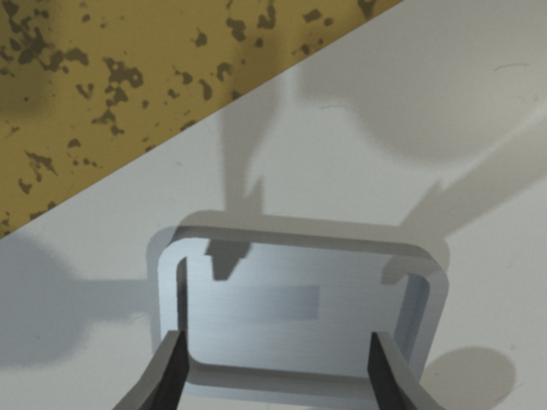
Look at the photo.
- Let me know the depth of the tray near (295, 313).
- 14.0 cm
- Tell me which of the spot at pixel (333, 293) and the spot at pixel (66, 26) is more distant from the lens.
- the spot at pixel (333, 293)
- Roughly how much farther back than the spot at pixel (402, 26) is the spot at pixel (231, 379)?
- 4.6 cm
- Checking: how far is the spot at pixel (451, 284) from my camera right now?
- 13.6 cm
- Could you tell me how far apart the spot at pixel (419, 242) and the tray near (295, 313) really are?
- 5.9 cm
- what depth is the spot at pixel (419, 242) at
- 12.9 cm
- How far off is the spot at pixel (451, 284) from the spot at pixel (66, 26)?
- 17.2 cm
